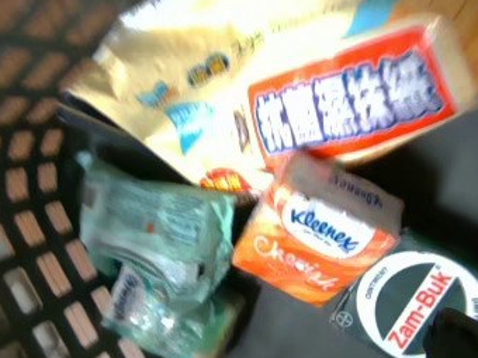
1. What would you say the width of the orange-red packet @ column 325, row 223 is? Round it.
Approximately 5 cm
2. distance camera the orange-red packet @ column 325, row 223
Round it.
Approximately 19 cm
